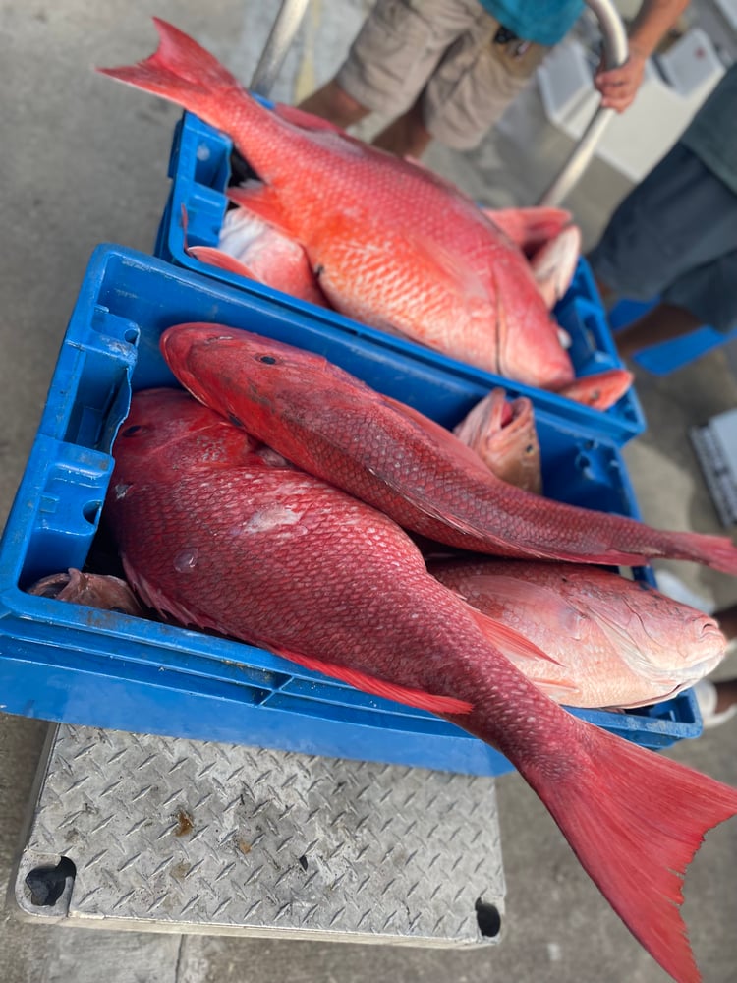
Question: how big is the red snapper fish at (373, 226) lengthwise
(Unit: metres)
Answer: Best guess, 0.723 m.

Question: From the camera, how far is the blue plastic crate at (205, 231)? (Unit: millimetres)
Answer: Roughly 1033 mm.

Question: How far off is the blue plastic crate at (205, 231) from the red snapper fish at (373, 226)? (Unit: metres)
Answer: It comes to 0.212 m.

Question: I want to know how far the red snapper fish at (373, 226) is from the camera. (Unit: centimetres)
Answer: About 111.9 cm.

